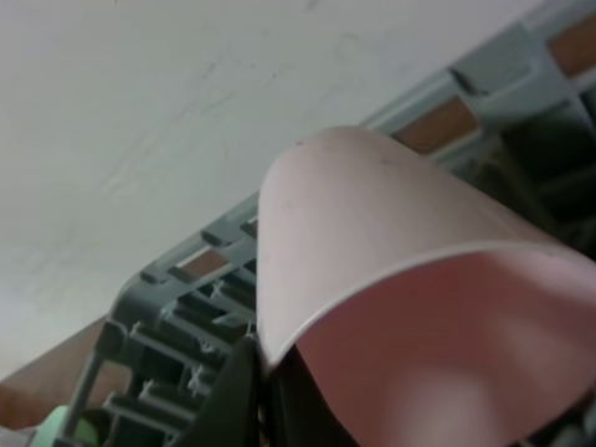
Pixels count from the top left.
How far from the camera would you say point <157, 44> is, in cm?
32.1
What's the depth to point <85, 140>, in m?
0.399
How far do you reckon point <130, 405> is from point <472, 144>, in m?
0.268
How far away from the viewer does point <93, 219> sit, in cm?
49.2
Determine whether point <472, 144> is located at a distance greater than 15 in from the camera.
No
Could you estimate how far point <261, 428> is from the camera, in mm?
62
